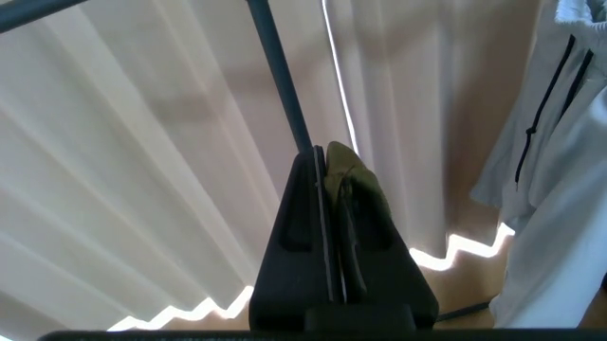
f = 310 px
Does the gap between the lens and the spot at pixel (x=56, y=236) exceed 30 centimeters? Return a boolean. True
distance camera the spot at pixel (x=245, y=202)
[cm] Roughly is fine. 77 centimeters.
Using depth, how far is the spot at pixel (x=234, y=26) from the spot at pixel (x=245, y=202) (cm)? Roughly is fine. 42 centimeters.
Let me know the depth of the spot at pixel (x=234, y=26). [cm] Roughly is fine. 50 centimeters.
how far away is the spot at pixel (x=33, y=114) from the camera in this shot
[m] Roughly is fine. 0.56 meters.
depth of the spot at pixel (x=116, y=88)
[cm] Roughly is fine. 54 centimeters.
